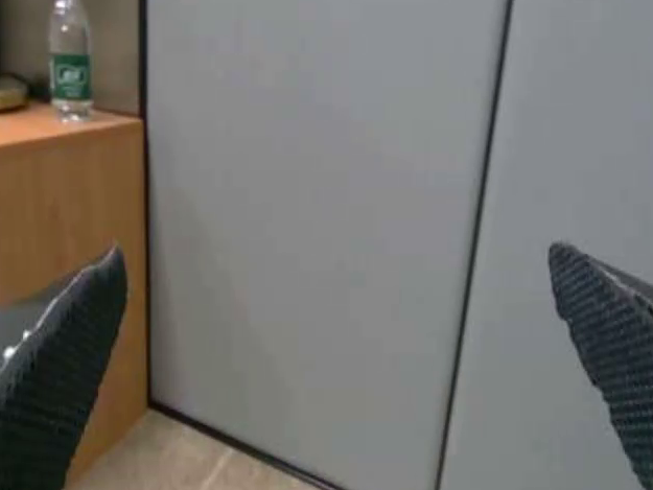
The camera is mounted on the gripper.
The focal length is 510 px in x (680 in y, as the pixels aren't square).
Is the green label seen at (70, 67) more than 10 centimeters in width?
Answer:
No.
